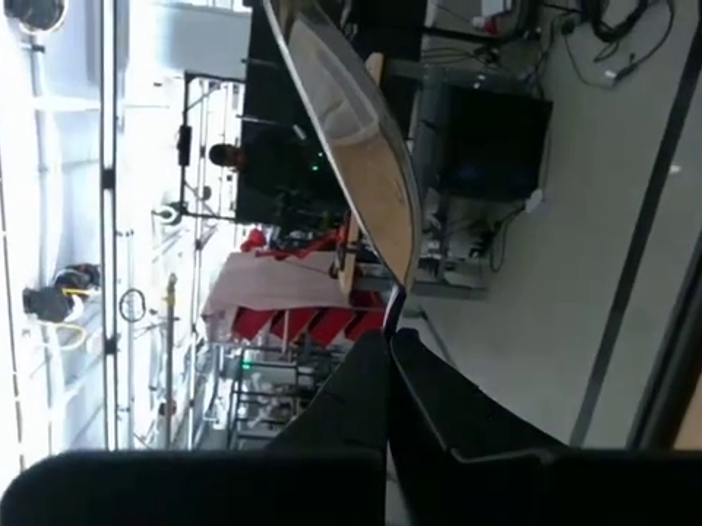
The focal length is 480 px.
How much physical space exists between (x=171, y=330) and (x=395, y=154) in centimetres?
407.7

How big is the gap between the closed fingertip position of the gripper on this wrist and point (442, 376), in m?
0.033

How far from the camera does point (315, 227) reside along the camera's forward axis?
3.050 metres

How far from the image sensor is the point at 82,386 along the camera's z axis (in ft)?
13.303

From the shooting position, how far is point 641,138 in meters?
1.595

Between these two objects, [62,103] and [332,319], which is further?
[62,103]

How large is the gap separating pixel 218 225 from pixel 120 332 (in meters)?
1.250

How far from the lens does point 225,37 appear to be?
3.241 metres

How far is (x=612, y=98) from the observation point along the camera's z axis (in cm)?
176.7

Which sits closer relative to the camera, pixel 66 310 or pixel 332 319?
pixel 332 319

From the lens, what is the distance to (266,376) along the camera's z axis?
388.9 cm

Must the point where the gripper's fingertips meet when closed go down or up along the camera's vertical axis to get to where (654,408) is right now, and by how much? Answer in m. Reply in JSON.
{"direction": "down", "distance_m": 0.083}

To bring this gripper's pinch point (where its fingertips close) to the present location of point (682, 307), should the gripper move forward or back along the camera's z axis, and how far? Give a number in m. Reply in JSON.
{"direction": "forward", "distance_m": 0.210}

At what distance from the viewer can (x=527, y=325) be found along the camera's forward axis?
88.44 inches

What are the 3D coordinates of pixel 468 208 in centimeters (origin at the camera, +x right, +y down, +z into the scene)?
(69.7, -32.5, 281.9)

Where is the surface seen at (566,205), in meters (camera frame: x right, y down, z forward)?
(0.913, -0.244, 2.007)

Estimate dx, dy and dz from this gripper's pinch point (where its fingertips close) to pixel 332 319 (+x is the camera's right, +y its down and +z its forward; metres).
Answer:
(-0.128, 0.337, 2.894)

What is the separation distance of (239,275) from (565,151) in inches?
76.27

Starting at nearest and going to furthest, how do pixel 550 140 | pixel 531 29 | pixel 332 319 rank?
pixel 550 140 < pixel 531 29 < pixel 332 319

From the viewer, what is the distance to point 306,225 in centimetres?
304.5

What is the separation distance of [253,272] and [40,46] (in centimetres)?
230.7

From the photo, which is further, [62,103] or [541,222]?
[62,103]

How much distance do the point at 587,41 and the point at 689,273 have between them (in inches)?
80.32

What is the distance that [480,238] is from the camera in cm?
277.6

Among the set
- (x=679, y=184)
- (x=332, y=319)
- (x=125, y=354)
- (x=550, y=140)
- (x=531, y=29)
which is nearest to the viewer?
(x=679, y=184)

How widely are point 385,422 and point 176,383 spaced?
14.114 feet

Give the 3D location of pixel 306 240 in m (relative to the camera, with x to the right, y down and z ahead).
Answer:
(-0.282, -0.141, 2.984)
